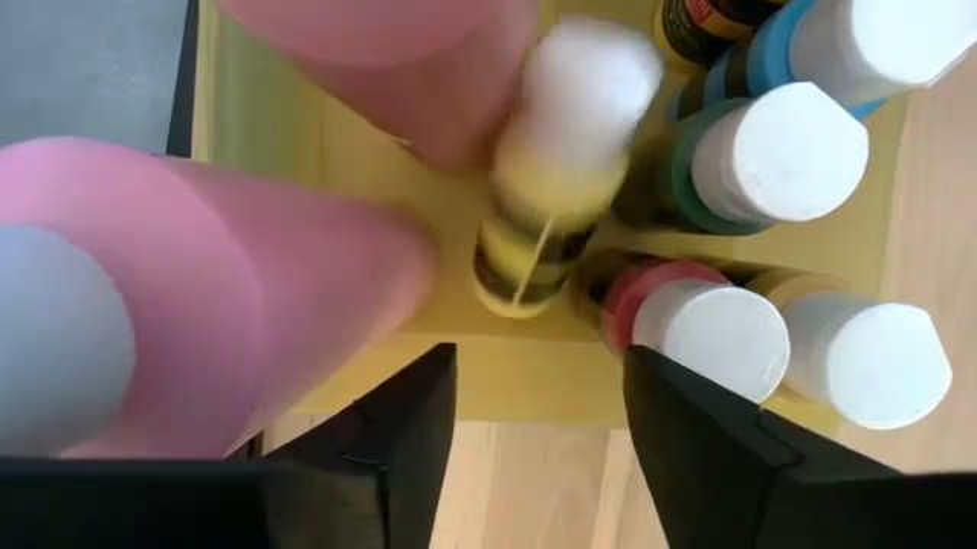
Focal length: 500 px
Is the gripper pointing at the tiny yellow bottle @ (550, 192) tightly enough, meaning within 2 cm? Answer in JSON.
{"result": false}
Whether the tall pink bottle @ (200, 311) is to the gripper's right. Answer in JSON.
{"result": false}
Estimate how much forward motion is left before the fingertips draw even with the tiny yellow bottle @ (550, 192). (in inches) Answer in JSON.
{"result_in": 1.3}
